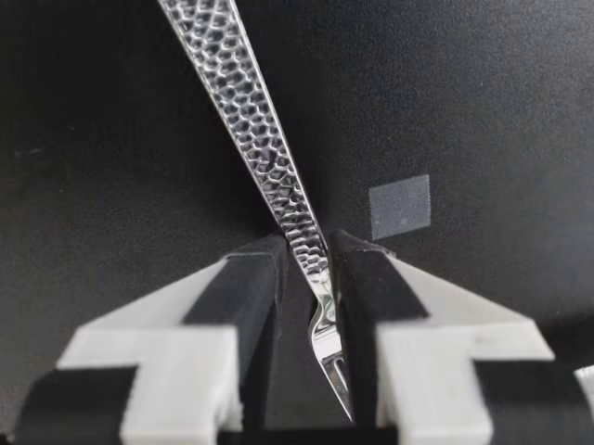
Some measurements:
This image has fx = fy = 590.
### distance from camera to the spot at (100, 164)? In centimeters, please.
12.5

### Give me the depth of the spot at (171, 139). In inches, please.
5.0

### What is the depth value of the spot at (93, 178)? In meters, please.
0.127

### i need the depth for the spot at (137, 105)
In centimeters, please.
12.0

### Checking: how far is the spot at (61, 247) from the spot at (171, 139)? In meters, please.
0.037

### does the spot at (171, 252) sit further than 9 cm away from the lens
Yep.

